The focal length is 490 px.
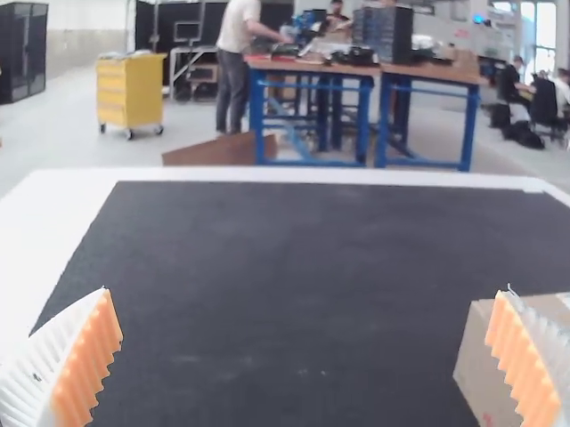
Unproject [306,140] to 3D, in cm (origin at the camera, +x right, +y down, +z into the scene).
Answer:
(-0.4, -77.5, 459.2)

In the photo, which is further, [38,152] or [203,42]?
[203,42]

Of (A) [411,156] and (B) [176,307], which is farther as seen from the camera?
(A) [411,156]

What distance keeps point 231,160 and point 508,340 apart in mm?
3108

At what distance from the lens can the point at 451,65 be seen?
10.720ft

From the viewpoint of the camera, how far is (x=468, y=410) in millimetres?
389

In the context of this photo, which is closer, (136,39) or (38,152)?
(38,152)

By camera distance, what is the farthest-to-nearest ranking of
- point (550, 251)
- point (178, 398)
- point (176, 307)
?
point (550, 251) → point (176, 307) → point (178, 398)

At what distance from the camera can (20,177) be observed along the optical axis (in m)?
3.19

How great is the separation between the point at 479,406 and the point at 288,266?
1.107 ft

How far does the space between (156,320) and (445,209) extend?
23.60 inches

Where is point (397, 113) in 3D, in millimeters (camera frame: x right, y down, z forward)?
(844, -1020, 4447)

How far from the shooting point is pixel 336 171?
108.6 cm

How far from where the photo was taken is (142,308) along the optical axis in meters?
0.51

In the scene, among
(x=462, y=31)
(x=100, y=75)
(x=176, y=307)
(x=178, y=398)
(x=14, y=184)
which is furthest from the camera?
(x=462, y=31)

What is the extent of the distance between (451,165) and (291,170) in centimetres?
260.8

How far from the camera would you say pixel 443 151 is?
4.63m

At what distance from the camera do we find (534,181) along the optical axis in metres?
1.17

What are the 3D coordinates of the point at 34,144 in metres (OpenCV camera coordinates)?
(-2.740, -0.783, 4.159)

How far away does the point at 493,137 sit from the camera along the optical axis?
635.1 centimetres

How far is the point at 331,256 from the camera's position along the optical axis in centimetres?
67.9

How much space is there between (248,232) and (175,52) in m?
6.88

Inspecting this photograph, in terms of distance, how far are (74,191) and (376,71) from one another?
2407mm
